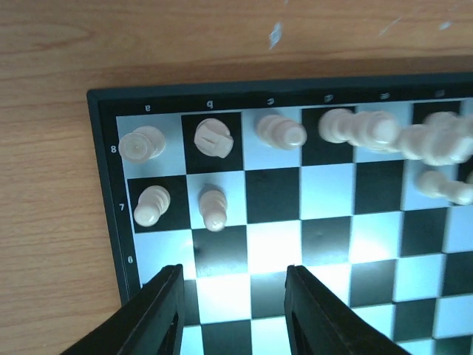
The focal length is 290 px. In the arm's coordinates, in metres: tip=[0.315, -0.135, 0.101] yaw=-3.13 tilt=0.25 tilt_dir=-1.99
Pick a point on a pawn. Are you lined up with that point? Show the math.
Pawn: pixel (155, 199)
Where the gripper would land: (225, 232)
Offset right in the picture ≈ -0.034 m
Offset up in the picture ≈ 0.014 m
Picture right, in the arm's axes = (cos(yaw), sin(yaw)) = (cos(-3.13), sin(-3.13)) = (-1.000, -0.012)
Picture up, in the arm's axes = (-sin(yaw), cos(yaw)) = (0.012, -1.000)
Move = offset right × picture right + offset up × picture up = -0.034 × (-1.000, -0.012) + 0.014 × (0.012, -1.000) = (0.034, -0.014) m
Target = tip + move = (0.315, -0.135) + (0.034, -0.014) = (0.349, -0.149) m
Length of the move = √(0.034² + (-0.014)²) = 0.037 m
Lined up (within 0.02 m)? 0.037 ≥ 0.02, so no
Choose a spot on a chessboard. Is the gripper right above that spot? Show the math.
Chessboard: pixel (341, 210)
Where the gripper would land: (225, 232)
Offset right in the picture ≈ 0.069 m
Offset up in the picture ≈ 0.000 m
Picture right, in the arm's axes = (cos(yaw), sin(yaw)) = (cos(-3.13), sin(-3.13)) = (-1.000, -0.012)
Picture up, in the arm's axes = (-sin(yaw), cos(yaw)) = (0.012, -1.000)
Move = offset right × picture right + offset up × picture up = 0.069 × (-1.000, -0.012) + 0.000 × (0.012, -1.000) = (-0.069, -0.001) m
Target = tip + move = (0.315, -0.135) + (-0.069, -0.001) = (0.246, -0.136) m
Length of the move = √((-0.069)² + (-0.001)²) = 0.069 m
Lined up (within 0.02 m)? 0.069 ≥ 0.02, so no
